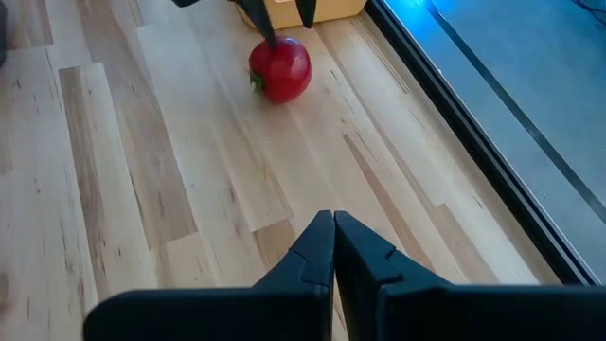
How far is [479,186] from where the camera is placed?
35.4 centimetres

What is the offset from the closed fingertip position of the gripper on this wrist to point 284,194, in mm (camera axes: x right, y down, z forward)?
(-35, 5, 202)

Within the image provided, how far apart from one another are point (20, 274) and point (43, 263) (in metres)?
0.016

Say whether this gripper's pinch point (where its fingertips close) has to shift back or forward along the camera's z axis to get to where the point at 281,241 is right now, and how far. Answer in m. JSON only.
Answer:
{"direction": "forward", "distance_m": 0.181}

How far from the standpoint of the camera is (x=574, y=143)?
1.651m

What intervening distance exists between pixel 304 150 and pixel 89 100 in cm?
23.4

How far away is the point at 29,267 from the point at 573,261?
50.3 cm

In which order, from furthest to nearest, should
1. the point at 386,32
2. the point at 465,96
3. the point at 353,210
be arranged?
the point at 465,96 > the point at 386,32 > the point at 353,210

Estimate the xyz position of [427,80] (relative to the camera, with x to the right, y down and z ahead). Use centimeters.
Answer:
(15.4, -11.8, 39.9)

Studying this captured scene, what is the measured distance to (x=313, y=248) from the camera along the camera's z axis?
0.243 feet

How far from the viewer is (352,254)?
0.252 ft

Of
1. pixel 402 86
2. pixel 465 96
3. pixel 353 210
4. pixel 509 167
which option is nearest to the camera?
pixel 353 210

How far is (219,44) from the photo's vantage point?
0.386m

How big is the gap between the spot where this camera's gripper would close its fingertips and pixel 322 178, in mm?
217

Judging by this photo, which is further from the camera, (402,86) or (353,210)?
(402,86)

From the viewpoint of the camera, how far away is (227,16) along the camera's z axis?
0.410 metres

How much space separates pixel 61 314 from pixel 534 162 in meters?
1.883

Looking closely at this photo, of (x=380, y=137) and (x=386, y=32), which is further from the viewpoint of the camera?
(x=386, y=32)

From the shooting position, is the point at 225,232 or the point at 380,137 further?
the point at 380,137

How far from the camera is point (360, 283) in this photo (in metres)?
0.072

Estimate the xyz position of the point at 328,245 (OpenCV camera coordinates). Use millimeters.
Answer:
(5, 18, 76)

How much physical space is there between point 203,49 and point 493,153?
371mm

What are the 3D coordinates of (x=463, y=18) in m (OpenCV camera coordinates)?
(1.013, -1.004, 1.999)

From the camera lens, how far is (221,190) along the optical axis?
0.302m

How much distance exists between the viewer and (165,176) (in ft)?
0.982

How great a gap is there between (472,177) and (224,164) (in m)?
0.280

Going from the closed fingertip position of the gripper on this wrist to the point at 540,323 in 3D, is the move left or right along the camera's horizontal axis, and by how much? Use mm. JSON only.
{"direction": "right", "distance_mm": 17}
